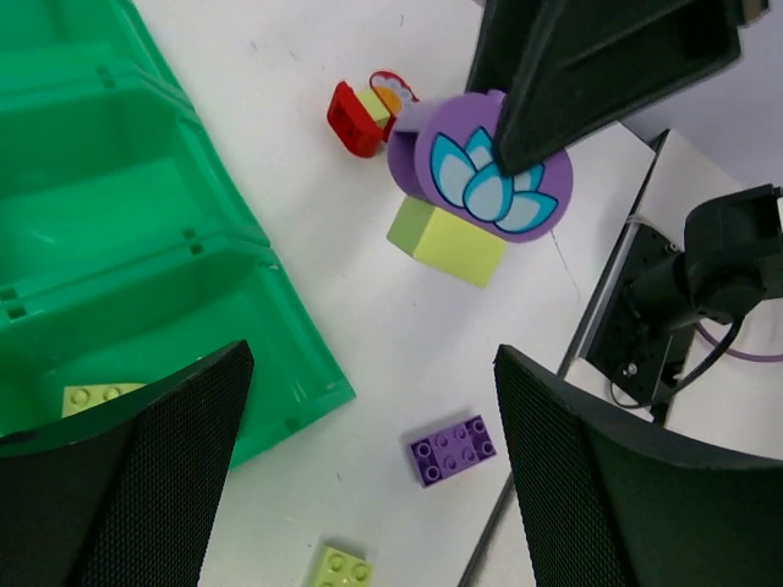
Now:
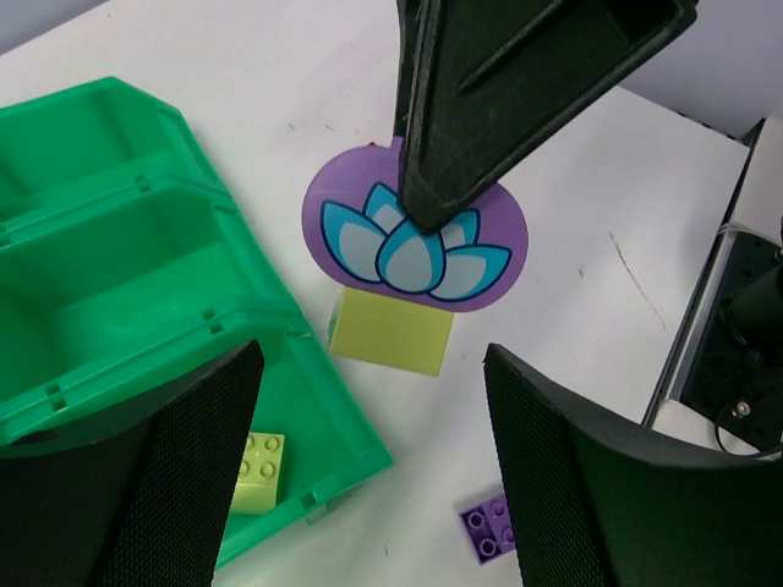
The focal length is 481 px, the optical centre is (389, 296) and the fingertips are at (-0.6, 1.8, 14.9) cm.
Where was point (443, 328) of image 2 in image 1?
[496, 253]
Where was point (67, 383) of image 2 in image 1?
[24, 290]
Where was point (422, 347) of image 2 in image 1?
[479, 266]
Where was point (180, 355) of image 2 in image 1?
[156, 273]
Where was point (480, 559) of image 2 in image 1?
[424, 483]
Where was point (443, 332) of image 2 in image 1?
[496, 256]
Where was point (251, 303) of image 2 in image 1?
[229, 228]
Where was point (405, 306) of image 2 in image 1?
[475, 230]
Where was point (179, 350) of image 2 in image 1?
[155, 267]
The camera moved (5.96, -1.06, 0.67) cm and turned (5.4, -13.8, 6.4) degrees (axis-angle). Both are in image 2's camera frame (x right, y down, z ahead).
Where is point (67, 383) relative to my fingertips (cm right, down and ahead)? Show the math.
In image 1: (24, 290)
Lens distortion: small
Corrected for the turn = (24, 290) rotated by (-5.4, 13.8, -6.4) degrees = (183, 363)
Parallax in x = 183 - 67 = 116 px
Pixels from centre = 183 - 389 = -206 px
Depth = (focal length * move right - pixels from centre * move ahead) / parallax = (481 * 5.96 - (-206) * 0.67) / 116 = (2866.76 - (-138.02)) / 116 = 3004.78 / 116 = 25.9 cm
Right of the camera ≈ -17.6 cm
Down from the camera ≈ 4.7 cm
Offset = (right, down, depth) - fingertips = (-17.6, 4.7, 25.9) - (-0.6, 1.8, 14.9) = (-17.0, 2.9, 11.0) cm
Would closing now pinch that exact spot? no
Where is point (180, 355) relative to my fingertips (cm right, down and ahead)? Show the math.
In image 1: (156, 273)
Lens distortion: small
Corrected for the turn = (156, 273) rotated by (-5.4, 13.8, -6.4) degrees = (287, 336)
Parallax in x = 287 - 180 = 107 px
Pixels from centre = 287 - 389 = -102 px
Depth = (focal length * move right - pixels from centre * move ahead) / parallax = (481 * 5.96 - (-102) * 0.67) / 107 = (2866.76 - (-68.34)) / 107 = 2935.1 / 107 = 27.4 cm
Right of the camera ≈ -12.1 cm
Down from the camera ≈ 3.4 cm
Offset = (right, down, depth) - fingertips = (-12.1, 3.4, 27.4) - (-0.6, 1.8, 14.9) = (-11.5, 1.6, 12.5) cm
Would closing now pinch that exact spot? no
